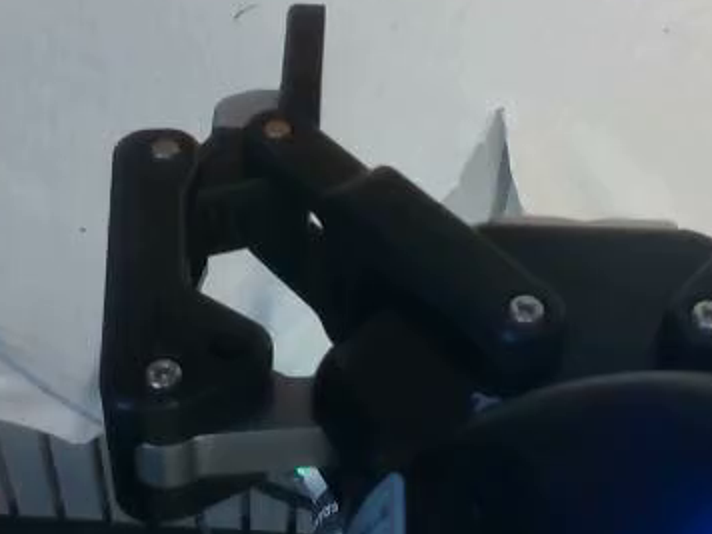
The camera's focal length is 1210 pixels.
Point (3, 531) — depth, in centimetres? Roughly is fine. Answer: 106 cm.
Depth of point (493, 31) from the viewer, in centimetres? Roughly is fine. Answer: 64 cm.
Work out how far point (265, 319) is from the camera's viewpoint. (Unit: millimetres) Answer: 833 mm.
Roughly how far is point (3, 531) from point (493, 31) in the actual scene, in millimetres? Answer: 661 mm.
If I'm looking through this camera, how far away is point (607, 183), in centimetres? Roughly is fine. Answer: 72 cm.
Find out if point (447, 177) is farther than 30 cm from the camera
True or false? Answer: True.
